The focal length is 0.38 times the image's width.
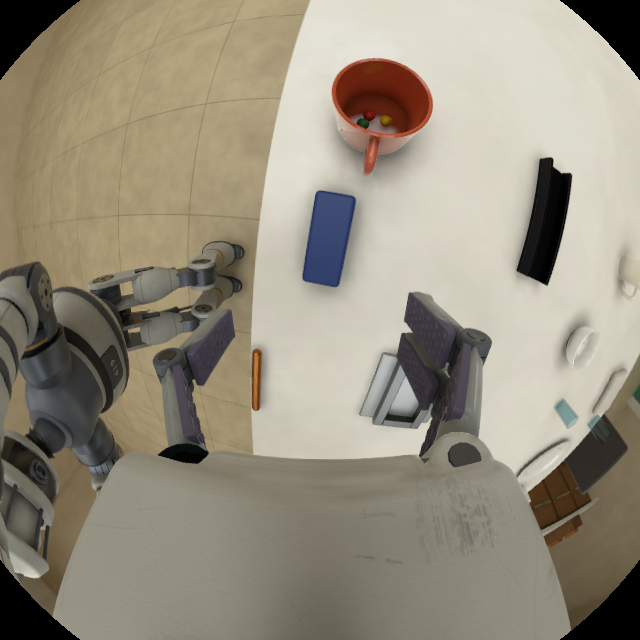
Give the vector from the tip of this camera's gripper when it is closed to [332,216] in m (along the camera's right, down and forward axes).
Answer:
(0.016, -0.130, 0.139)

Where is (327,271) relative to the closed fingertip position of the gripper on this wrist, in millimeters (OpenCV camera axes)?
(11, -67, 169)

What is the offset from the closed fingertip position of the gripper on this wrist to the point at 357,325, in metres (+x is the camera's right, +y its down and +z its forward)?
(0.058, 0.002, 0.230)

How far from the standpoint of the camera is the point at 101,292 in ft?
1.56

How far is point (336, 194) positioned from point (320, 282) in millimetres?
113

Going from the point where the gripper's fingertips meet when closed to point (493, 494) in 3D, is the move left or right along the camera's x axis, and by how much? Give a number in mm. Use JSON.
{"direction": "right", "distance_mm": 31}

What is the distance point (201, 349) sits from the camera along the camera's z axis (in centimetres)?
9.8

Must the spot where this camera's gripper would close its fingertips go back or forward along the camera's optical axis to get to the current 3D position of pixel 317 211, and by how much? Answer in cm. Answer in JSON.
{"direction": "forward", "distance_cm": 13.8}

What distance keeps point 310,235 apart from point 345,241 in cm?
4.3

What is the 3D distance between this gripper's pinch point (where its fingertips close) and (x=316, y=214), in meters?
0.19

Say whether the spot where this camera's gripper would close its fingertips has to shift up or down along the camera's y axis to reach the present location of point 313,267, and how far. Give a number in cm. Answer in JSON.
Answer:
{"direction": "up", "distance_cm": 7.3}

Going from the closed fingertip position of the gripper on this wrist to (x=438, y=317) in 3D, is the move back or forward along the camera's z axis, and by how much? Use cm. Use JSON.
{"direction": "back", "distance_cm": 3.2}

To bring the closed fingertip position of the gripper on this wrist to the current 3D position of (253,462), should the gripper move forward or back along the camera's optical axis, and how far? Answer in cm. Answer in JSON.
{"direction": "back", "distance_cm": 9.1}

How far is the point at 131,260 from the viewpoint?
1144 millimetres

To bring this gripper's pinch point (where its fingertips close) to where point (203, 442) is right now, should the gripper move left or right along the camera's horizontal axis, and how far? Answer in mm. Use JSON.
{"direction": "left", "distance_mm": 37}

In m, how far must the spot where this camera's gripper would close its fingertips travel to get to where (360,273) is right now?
0.22

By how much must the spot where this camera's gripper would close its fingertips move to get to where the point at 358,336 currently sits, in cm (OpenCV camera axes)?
(6.1, 1.9, 23.8)

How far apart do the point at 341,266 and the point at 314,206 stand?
0.08 metres

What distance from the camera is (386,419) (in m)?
0.41

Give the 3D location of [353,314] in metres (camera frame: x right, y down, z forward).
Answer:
(0.049, -0.008, 0.354)
